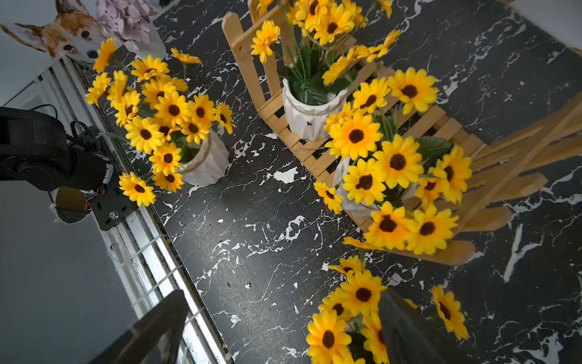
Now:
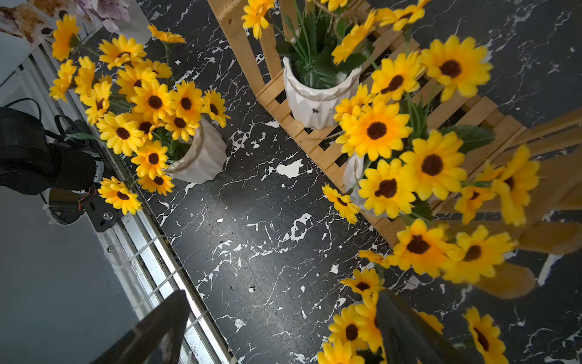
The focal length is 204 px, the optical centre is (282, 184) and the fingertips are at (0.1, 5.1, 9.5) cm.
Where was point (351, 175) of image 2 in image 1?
[339, 178]
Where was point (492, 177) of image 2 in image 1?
[438, 169]
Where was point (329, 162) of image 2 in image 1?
[321, 169]
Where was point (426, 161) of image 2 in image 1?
[393, 159]
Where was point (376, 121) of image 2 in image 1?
[356, 128]
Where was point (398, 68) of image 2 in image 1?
[372, 89]
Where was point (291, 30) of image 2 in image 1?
[290, 57]
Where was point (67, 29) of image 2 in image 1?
[108, 48]
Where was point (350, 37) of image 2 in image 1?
[336, 65]
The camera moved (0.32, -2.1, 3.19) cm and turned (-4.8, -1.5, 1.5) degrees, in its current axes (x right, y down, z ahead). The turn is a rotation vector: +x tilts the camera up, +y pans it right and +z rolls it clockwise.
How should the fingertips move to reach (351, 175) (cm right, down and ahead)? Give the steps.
Same point in image 1: (339, 178)
Lens distortion: small
Corrected for the turn = (339, 178) rotated by (4.8, 1.5, -1.5) degrees = (345, 159)
Parallax in y = 159 - 175 = -16 px
Pixels from centre = 159 - 184 = -25 px
Depth = (focal length * move down - pixels from centre * move ahead) / parallax = (204 * (-2.1) - (-25) * 3.19) / (-16) = (-428.4 - (-79.75)) / (-16) = -348.65 / (-16) = 21.8 cm
Right of the camera ≈ 7.4 cm
Down from the camera ≈ -0.8 cm
From the fingertips = (right, down, depth) - fingertips = (7.4, -0.8, 21.8) - (0.1, 5.1, 9.5) = (7.3, -5.9, 12.3) cm
Between the fingers? no
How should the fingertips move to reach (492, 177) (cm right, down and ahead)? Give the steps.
Same point in image 1: (438, 169)
Lens distortion: small
Corrected for the turn = (438, 169) rotated by (4.8, 1.5, -1.5) degrees = (448, 147)
Parallax in x = 448 - 492 = -44 px
Pixels from centre = 448 - 282 = 166 px
Depth = (focal length * move right - pixels from centre * move ahead) / parallax = (204 * 0.32 - 166 * 3.19) / (-44) = (65.28 - 529.54) / (-44) = -464.26 / (-44) = 10.6 cm
Right of the camera = (x - centre x) * depth / focal length = (492 - 282) * 10.6 / 204 = 10.9 cm
Down from the camera = (y - centre y) * depth / focal length = (177 - 184) * 10.6 / 204 = -0.4 cm
From the fingertips = (right, down, depth) - fingertips = (10.9, -0.4, 10.6) - (0.1, 5.1, 9.5) = (10.8, -5.5, 1.1) cm
Between the fingers? no
